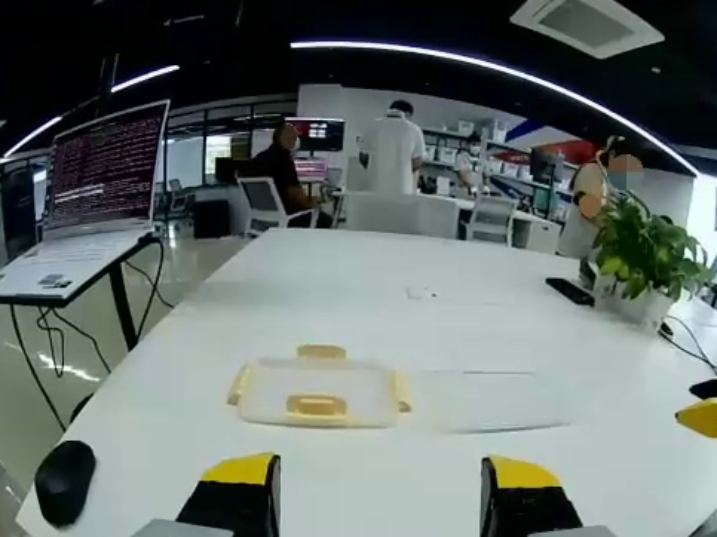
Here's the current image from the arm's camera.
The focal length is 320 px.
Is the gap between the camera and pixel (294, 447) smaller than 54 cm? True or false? True
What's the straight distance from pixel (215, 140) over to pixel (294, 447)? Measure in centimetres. About 546.2 cm
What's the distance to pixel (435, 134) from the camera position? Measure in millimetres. About 5188 mm
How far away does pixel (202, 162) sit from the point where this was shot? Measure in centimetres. About 459.4 cm
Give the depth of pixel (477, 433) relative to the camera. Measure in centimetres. About 27.9 cm
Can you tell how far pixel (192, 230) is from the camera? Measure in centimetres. About 423.4 cm
